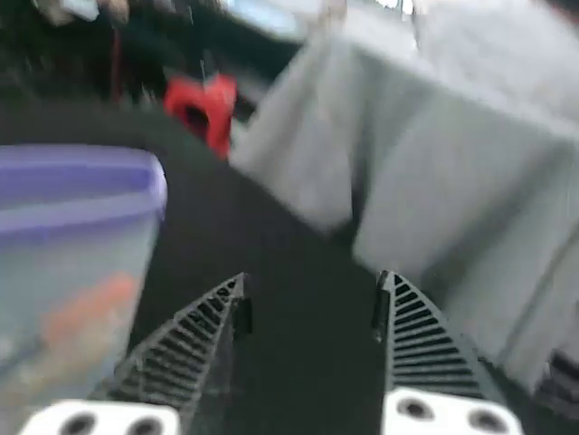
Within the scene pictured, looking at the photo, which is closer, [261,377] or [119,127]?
[261,377]

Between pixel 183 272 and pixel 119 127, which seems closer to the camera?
pixel 183 272

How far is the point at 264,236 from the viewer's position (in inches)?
19.41

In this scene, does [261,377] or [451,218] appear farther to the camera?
[451,218]

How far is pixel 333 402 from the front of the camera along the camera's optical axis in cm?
34.7

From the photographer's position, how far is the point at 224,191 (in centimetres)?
53.9

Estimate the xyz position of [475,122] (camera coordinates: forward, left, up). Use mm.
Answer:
(496, -230, 108)

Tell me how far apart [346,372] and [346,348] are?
0.027 meters

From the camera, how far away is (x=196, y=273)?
1.355ft

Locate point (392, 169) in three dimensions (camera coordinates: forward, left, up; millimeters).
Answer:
(503, -132, 52)

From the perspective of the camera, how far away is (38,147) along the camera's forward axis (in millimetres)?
492

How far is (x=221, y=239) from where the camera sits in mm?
463

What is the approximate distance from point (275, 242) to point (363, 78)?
0.250m

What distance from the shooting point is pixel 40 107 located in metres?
0.563

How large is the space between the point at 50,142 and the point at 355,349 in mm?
433

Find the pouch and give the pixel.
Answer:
(73,246)

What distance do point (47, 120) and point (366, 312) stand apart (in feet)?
1.550

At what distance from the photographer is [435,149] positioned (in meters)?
0.500
